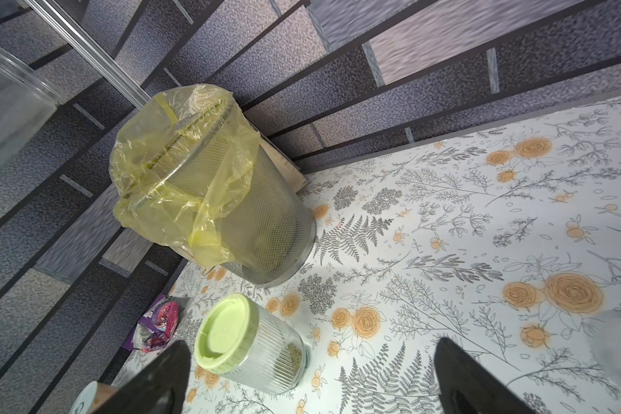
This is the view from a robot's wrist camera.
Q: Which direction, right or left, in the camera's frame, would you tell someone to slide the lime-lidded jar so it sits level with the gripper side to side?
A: Right
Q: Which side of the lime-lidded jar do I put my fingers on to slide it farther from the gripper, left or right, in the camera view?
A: Right
